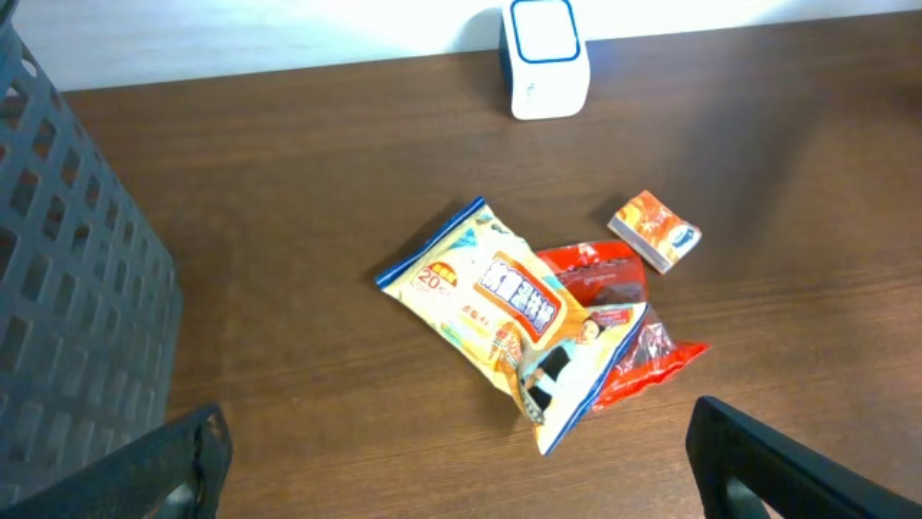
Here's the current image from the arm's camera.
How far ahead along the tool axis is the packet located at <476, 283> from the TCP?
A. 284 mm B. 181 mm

A

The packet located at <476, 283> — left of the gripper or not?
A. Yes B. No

B

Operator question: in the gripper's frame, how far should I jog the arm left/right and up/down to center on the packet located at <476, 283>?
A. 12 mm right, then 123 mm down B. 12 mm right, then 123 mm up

A

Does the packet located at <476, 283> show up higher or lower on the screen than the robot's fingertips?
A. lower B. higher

B

